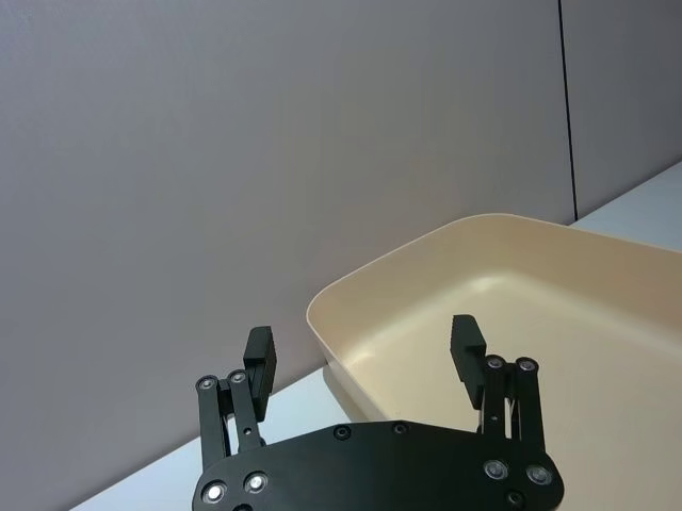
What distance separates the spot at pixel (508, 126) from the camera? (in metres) 0.472 m
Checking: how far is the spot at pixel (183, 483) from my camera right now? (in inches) 13.5 in
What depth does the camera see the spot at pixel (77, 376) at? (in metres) 0.333 m
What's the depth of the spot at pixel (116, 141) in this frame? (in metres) 0.307 m
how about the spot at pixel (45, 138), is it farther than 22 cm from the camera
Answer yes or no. Yes
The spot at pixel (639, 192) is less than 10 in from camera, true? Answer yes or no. No
